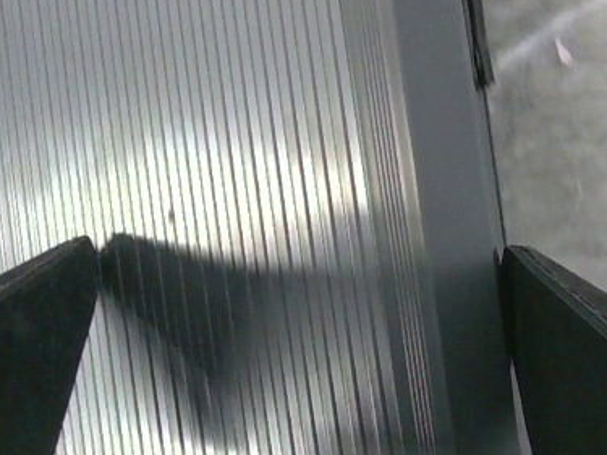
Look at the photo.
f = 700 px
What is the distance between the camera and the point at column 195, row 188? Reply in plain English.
From the lens, the point at column 195, row 188 is about 143 mm away.
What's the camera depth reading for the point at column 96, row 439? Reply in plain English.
Measured from the camera, the point at column 96, row 439 is 154 mm away.
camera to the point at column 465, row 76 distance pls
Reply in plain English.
Measured from the camera, the point at column 465, row 76 is 133 mm away.
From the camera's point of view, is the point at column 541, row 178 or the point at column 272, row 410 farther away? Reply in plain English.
Of the point at column 272, row 410 and the point at column 541, row 178, the one with the larger depth is the point at column 541, row 178.
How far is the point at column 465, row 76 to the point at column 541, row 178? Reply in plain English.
The 3D distance between the point at column 465, row 76 and the point at column 541, row 178 comes to 94 mm.
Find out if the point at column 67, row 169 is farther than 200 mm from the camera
no
